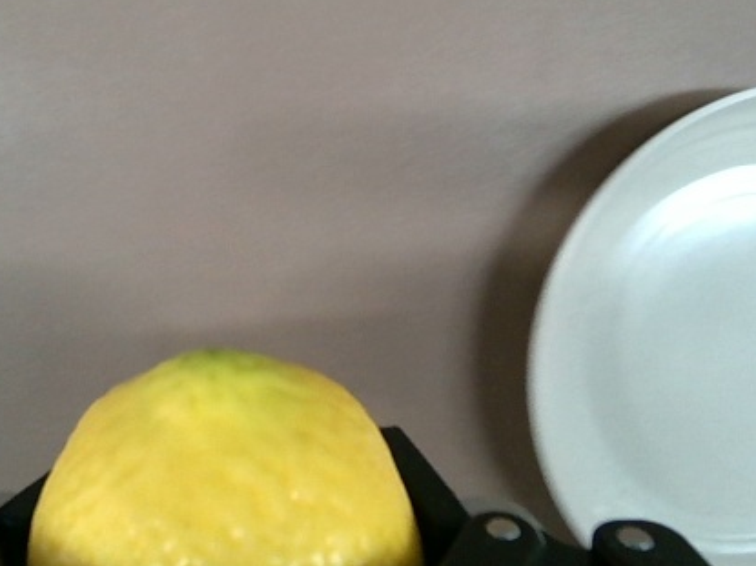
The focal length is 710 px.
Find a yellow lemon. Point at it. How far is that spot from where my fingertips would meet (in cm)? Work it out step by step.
Where the fingertips would meet: pixel (256, 469), depth: about 16.4 cm
Yellow lemon: pixel (224, 494), depth: about 10.1 cm
Ahead = object depth - fingertip depth = 10.1 - 16.4 = -6.3 cm
Right of the fingertips: about -0.1 cm
Down from the fingertips: about -2.0 cm
Straight-line distance = sqrt(ahead^2 + right^2 + down^2) = sqrt((-6.3)^2 + (-0.1)^2 + (-2.0)^2) = 6.6 cm
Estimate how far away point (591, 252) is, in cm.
24.2
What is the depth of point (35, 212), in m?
0.24
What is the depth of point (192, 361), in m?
0.12
